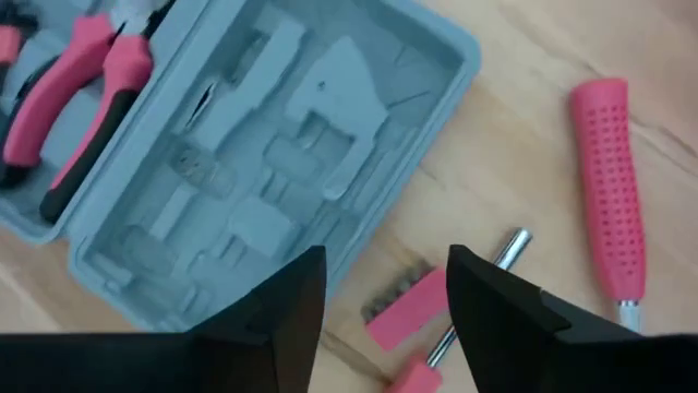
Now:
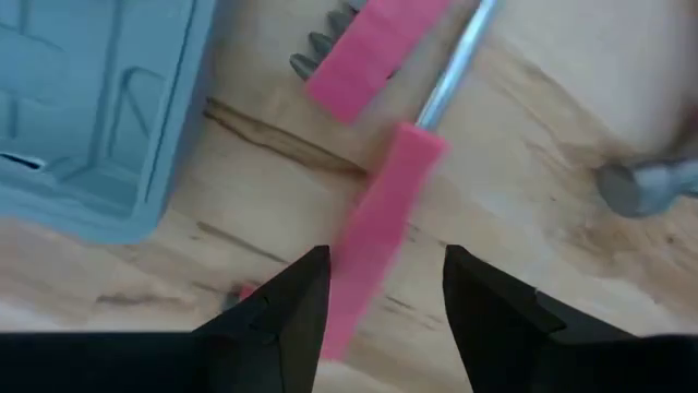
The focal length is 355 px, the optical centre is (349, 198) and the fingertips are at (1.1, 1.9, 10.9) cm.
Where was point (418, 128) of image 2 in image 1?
[428, 366]
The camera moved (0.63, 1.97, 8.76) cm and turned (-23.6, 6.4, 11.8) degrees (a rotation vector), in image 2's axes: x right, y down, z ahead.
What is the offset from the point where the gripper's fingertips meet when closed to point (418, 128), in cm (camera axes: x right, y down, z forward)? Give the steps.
Match in image 1: (428, 366)
Lens distortion: small
Without the rotation = (428, 366) rotated by (23.6, -6.4, -11.8) degrees = (397, 195)
Shift in y = 195 - 128 = 67 px
Pixels from centre = 195 - 198 = -3 px
Depth = (focal length * move down - pixels from centre * move ahead) / shift = (355 * 1.97 - (-3) * 8.76) / 67 = (699.35 - (-26.28)) / 67 = 725.63 / 67 = 10.8 cm
Right of the camera = (x - centre x) * depth / focal length = (418 - 349) * 10.8 / 355 = 2.1 cm
Down from the camera = (y - centre y) * depth / focal length = (128 - 198) * 10.8 / 355 = -2.1 cm
Offset = (right, down, depth) - fingertips = (2.1, -2.1, 10.8) - (1.1, 1.9, 10.9) = (1.0, -4.0, -0.1) cm
Is that point where the fingertips would close? no
